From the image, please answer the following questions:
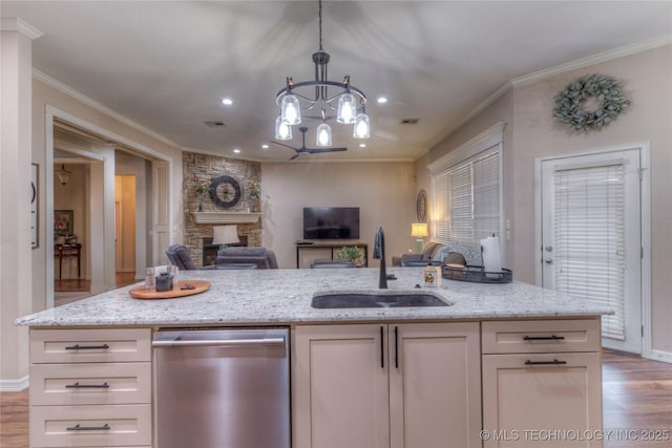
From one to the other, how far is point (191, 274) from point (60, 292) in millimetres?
4795

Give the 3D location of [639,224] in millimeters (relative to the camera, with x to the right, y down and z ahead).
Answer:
(2721, 0, 2715)

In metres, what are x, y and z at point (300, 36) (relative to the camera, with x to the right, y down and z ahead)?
(-0.29, -1.55, 2.50)

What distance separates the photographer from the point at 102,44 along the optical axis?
2605mm

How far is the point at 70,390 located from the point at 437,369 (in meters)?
1.58

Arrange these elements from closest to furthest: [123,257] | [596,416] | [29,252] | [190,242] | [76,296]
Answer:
[596,416]
[29,252]
[76,296]
[190,242]
[123,257]

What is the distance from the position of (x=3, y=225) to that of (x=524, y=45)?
4523 millimetres

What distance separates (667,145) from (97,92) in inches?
228

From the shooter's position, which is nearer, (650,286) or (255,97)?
(650,286)

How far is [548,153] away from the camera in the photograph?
3168mm

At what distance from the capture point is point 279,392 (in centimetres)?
131

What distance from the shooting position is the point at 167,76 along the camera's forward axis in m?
3.17

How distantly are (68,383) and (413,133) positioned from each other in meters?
5.18

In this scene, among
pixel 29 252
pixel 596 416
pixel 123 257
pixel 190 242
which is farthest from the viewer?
pixel 123 257

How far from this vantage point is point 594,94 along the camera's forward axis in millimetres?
2896

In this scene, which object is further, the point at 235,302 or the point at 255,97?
the point at 255,97

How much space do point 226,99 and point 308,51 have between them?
4.96ft

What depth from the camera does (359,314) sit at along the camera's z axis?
4.33 feet

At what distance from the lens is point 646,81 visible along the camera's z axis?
271 centimetres

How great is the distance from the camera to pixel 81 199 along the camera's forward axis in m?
6.66

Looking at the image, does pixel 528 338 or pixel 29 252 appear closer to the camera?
pixel 528 338

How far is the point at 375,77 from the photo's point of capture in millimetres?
3186

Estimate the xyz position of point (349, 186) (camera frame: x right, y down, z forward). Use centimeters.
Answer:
(32, -91, 730)
